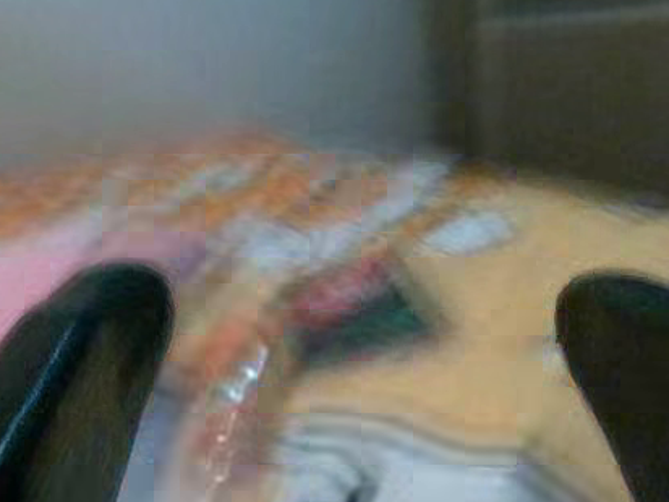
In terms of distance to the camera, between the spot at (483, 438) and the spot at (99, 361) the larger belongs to the spot at (483, 438).
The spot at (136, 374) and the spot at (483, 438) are 0.349 meters apart.
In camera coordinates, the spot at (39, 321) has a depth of 0.077 meters.
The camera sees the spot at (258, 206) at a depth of 0.917 meters.
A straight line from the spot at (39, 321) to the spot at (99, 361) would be 0.009 meters long.
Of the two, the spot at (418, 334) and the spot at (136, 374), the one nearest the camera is the spot at (136, 374).
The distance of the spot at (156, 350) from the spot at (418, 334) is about 0.419 meters.
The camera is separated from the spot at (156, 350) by 0.101 meters.
